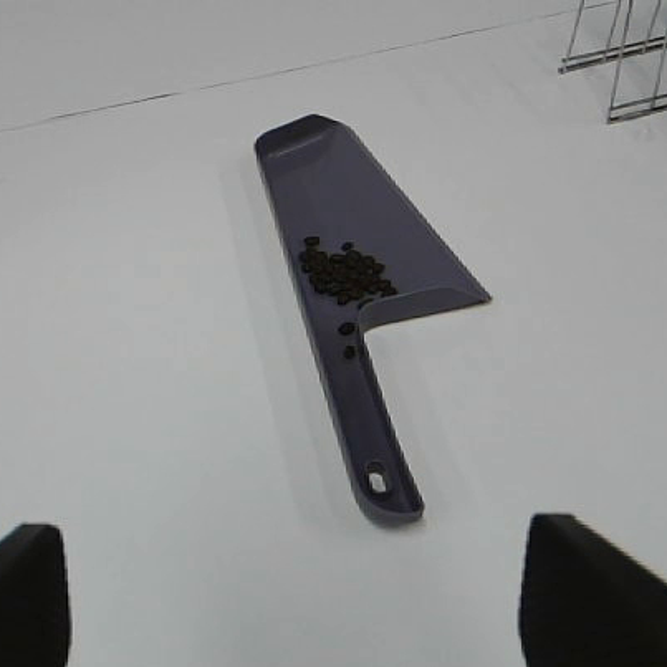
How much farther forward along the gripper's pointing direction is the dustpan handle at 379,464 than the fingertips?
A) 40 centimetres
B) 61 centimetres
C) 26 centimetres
C)
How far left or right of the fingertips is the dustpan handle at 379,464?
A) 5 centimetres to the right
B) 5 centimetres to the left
A)
